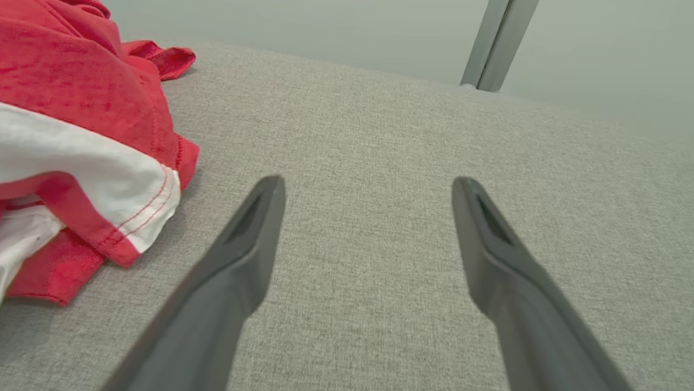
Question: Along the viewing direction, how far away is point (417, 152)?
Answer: The depth is 30.4 cm.

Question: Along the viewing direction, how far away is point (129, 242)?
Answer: The depth is 19.8 cm.

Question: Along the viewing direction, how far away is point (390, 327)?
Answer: The depth is 20.2 cm.

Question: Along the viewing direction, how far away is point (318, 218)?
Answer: The depth is 24.4 cm.

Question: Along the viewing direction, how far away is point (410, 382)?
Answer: The depth is 18.6 cm.

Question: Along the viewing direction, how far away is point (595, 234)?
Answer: The depth is 26.7 cm.

